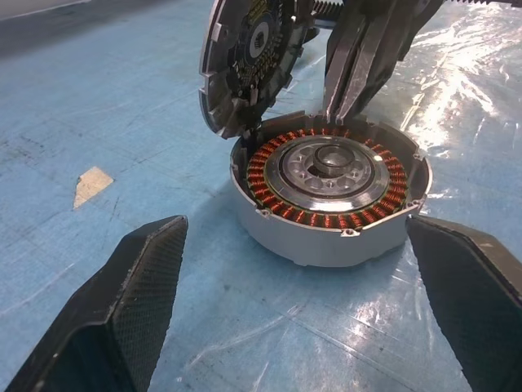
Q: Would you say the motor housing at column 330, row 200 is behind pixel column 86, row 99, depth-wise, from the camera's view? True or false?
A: False
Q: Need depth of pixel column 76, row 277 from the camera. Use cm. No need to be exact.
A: About 15 cm
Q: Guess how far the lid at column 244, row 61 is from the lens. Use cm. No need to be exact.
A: About 14 cm
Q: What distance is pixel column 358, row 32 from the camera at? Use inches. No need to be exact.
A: About 6 in
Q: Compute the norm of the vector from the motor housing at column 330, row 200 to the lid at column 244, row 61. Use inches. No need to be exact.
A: About 3 in
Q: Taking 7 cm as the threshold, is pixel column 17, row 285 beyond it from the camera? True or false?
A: True
